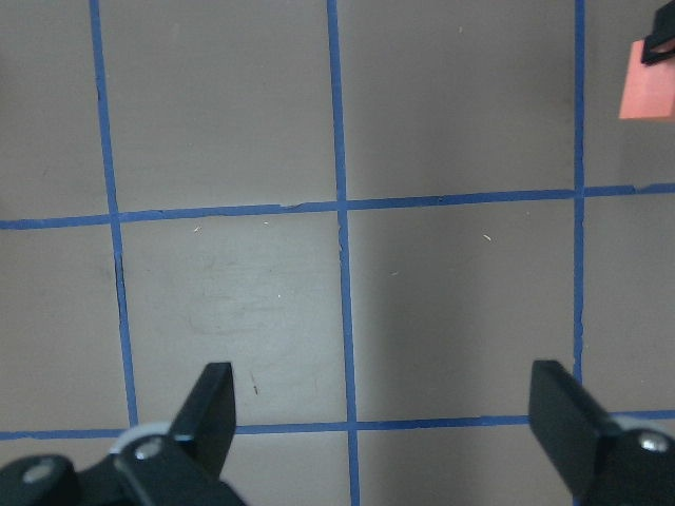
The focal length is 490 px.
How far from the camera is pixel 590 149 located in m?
0.492

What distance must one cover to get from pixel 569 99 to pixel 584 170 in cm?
7.2

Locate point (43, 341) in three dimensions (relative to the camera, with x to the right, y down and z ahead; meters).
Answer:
(-0.331, 0.098, 0.538)

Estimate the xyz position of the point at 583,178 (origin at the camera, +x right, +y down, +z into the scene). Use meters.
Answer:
(0.239, -0.073, 0.496)

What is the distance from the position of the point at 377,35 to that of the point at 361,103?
0.068 m

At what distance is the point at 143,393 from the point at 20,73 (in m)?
0.361

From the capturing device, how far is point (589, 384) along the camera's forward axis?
519mm

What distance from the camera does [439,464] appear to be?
21.10 inches

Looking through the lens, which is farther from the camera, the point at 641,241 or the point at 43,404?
the point at 43,404

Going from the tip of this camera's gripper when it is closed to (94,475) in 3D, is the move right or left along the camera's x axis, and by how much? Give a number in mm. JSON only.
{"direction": "left", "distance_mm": 62}

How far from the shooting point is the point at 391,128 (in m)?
0.498

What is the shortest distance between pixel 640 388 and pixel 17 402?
0.678 m

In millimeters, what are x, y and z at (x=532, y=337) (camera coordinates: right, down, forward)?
(195, 90, 516)

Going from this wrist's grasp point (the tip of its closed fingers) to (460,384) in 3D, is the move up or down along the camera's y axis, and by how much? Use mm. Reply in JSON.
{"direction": "down", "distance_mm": 103}

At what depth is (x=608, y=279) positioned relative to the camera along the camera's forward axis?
0.506 meters

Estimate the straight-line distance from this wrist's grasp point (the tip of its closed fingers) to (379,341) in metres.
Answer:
0.369

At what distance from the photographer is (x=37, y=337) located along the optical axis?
1.764 feet

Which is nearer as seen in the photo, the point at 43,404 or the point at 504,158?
the point at 504,158

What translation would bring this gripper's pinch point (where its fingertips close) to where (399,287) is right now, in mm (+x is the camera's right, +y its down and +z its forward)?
(44, -1, 357)

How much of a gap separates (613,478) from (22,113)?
1.971ft

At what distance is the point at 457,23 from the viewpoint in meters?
0.484

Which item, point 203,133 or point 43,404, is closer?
point 203,133

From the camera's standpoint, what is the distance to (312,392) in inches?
20.97

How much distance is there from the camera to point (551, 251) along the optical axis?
50.5cm

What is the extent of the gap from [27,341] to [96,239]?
0.140 m
